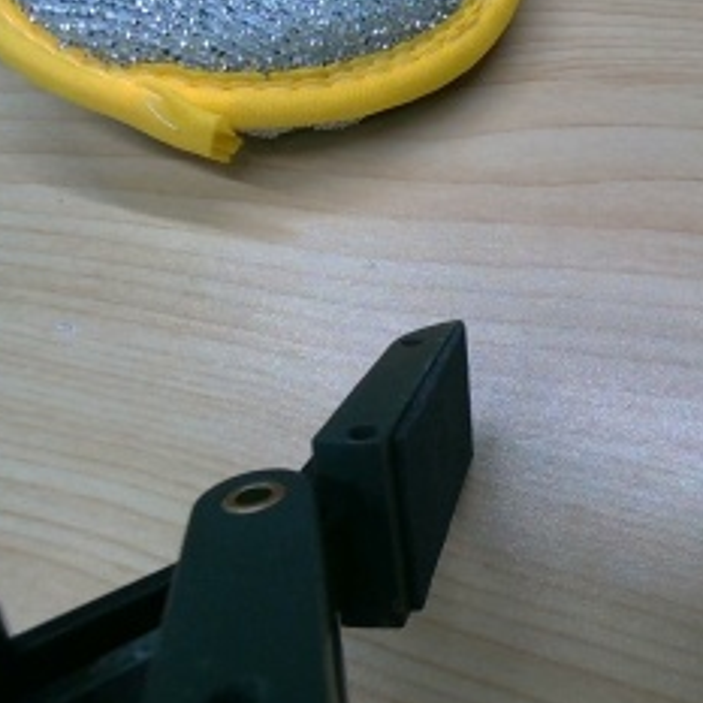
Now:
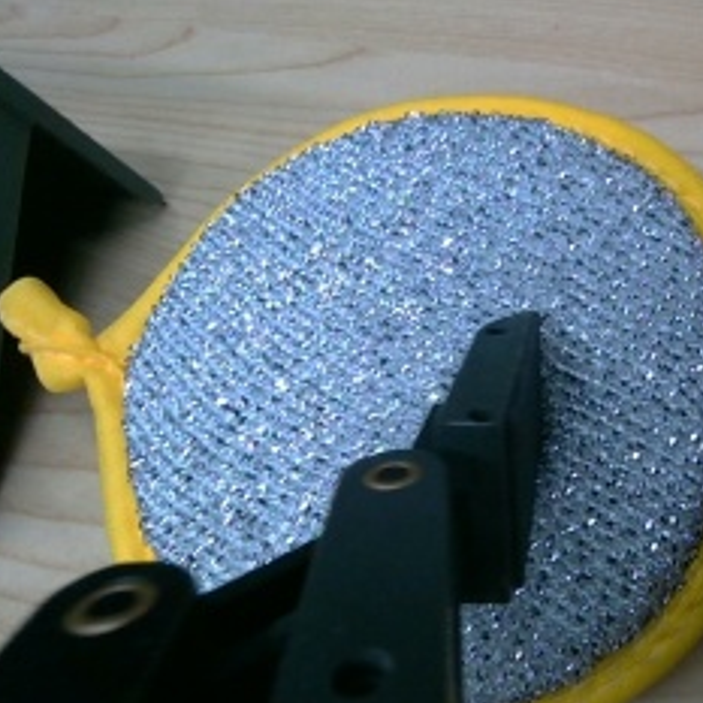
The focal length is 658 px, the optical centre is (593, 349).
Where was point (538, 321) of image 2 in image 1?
on the gripper
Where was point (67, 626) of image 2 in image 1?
on the gripper
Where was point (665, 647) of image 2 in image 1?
[446, 52]
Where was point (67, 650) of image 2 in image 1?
on the gripper
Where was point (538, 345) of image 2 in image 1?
on the gripper
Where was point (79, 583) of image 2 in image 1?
on the gripper
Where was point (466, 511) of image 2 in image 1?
on the gripper
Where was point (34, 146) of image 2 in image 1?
out of view
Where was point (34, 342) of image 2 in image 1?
out of view
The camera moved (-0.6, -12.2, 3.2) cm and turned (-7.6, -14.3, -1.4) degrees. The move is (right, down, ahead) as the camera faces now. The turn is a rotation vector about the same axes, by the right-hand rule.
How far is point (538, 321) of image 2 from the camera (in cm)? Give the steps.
Match in image 1: it moves with the camera, so can't triangulate
Depth by eye ≈ 10.5 cm
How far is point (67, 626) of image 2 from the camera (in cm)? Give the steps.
Match in image 1: it moves with the camera, so can't triangulate
Depth by eye ≈ 5.0 cm
